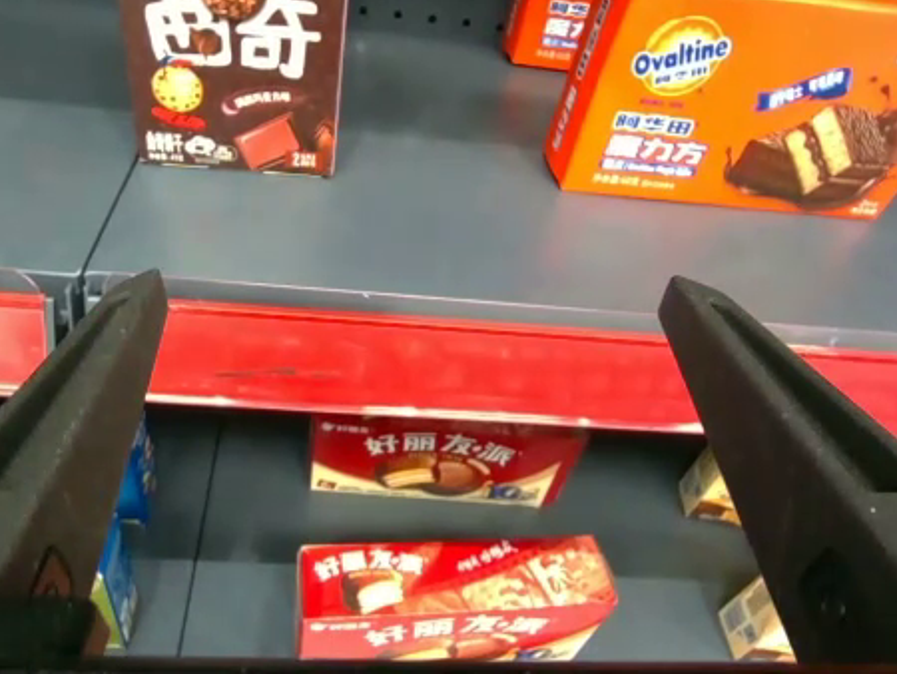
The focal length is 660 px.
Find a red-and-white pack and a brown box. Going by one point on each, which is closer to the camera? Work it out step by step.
Red-and-white pack: at (497, 601), depth: about 48.2 cm
Brown box: at (230, 16), depth: about 27.0 cm
Comparison: 27.0 < 48.2
Answer: brown box
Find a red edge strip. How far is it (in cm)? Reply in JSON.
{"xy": [252, 355], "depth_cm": 25.3}
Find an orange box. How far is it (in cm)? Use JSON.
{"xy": [770, 88], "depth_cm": 29.7}
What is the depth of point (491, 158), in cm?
34.7
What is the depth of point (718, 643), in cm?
58.4
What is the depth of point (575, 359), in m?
0.262
